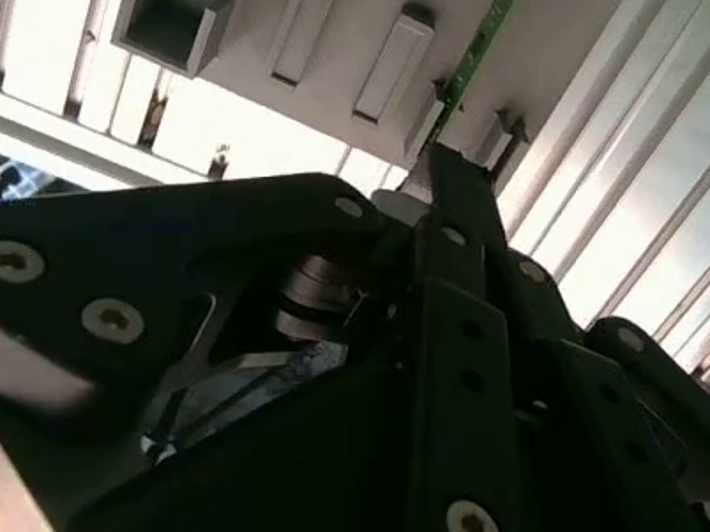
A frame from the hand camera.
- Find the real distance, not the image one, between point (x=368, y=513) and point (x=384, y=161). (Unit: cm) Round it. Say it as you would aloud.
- Thirty centimetres
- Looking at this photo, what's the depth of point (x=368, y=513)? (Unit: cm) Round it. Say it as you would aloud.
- Seven centimetres
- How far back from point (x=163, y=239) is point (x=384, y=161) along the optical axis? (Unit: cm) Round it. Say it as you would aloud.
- Twenty-seven centimetres
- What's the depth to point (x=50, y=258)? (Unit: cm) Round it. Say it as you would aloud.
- Eight centimetres
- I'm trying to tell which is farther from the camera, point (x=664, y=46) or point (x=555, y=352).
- Point (x=664, y=46)
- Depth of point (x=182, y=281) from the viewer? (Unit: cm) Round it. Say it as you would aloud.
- Nine centimetres
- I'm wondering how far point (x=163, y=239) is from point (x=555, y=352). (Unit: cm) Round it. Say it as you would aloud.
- Six centimetres
